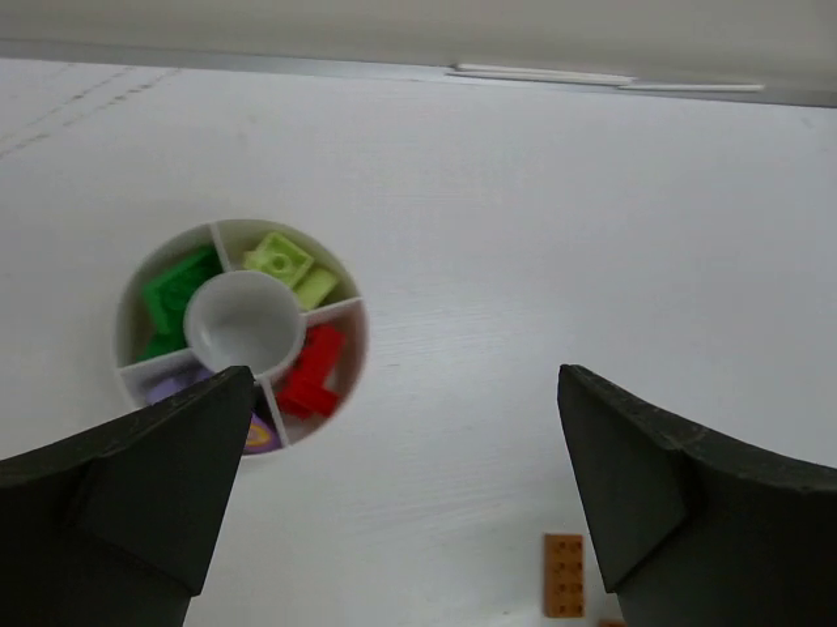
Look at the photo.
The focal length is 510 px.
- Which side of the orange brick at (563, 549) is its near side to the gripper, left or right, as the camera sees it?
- Left.
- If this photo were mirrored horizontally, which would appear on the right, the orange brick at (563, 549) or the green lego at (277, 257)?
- The green lego.
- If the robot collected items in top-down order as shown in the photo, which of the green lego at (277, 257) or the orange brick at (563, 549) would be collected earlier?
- The green lego.
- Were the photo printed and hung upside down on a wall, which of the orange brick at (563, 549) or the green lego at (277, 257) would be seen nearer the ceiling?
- The orange brick.
